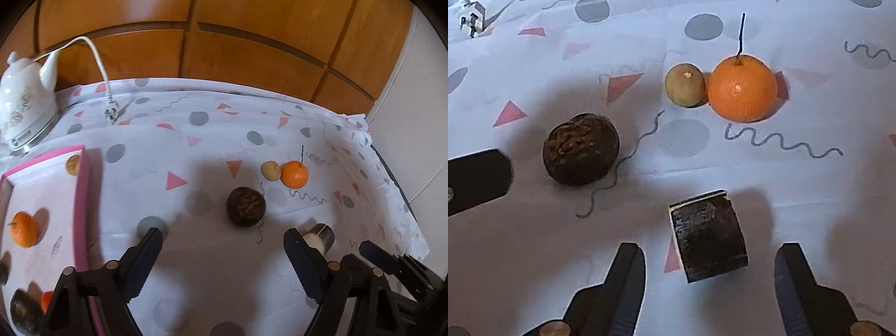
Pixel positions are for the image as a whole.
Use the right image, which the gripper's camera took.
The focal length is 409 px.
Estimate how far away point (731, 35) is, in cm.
30.8
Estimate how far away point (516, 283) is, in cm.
17.9
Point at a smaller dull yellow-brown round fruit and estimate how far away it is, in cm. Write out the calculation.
Location: (685, 85)
Endpoints: (682, 63), (688, 108)
Span in the image = √((688 − 682)² + (108 − 63)²) = 45 px
Real span ≈ 2.8 cm
Distance from the camera = focal length × real span / span in the image = 409 × 2.8 / 45 = 25.4 cm
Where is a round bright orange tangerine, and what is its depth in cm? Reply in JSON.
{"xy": [741, 88], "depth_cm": 22.7}
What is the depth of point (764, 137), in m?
0.23
